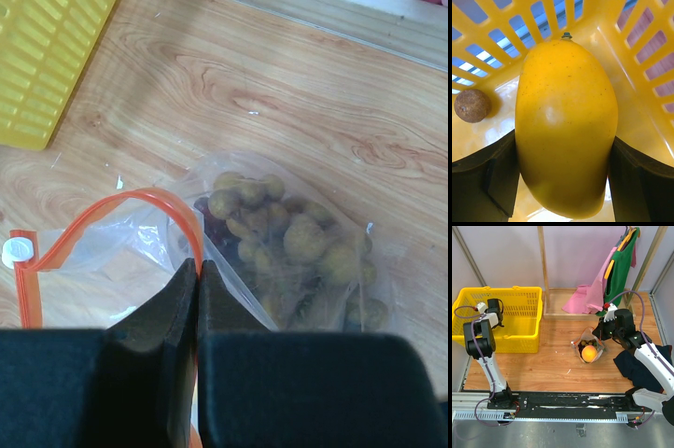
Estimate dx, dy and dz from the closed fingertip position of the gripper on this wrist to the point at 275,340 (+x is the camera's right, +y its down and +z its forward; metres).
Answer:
(0.015, -0.008, -0.116)

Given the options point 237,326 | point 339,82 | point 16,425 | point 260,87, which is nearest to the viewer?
point 16,425

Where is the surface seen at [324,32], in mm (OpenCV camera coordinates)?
(94, -179, 338)

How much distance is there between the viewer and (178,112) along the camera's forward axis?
37.7cm

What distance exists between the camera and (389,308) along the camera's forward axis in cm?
30.2

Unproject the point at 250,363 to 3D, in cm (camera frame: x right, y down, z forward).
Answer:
(0.2, 1.2, 3.2)

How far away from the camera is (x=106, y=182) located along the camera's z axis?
0.396 m

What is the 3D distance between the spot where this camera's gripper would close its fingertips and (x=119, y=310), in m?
0.259

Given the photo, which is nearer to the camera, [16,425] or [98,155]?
[16,425]

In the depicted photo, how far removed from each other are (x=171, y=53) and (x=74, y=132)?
0.143 meters

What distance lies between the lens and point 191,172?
366 millimetres

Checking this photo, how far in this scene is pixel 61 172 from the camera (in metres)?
0.415

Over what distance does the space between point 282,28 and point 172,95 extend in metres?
0.128

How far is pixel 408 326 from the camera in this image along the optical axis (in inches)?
11.70

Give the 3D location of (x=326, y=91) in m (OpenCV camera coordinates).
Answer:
(0.095, -0.122, 0.333)

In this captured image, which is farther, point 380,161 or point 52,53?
point 52,53

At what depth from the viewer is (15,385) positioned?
1.17 inches

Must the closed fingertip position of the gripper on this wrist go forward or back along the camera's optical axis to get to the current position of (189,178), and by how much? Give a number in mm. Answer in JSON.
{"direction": "forward", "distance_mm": 217}

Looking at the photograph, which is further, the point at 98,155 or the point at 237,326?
the point at 98,155

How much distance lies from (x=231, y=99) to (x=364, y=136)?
5.17 inches

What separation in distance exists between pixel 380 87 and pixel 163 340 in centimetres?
32.4

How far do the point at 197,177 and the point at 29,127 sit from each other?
0.623 ft

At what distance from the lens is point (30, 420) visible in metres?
0.028

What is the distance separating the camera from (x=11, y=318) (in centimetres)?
41.8

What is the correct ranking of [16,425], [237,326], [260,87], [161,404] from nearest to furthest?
1. [16,425]
2. [161,404]
3. [237,326]
4. [260,87]

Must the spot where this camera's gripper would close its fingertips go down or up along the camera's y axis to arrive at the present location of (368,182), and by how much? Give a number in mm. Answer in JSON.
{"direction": "up", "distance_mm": 55}

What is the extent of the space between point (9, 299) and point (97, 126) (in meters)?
0.229
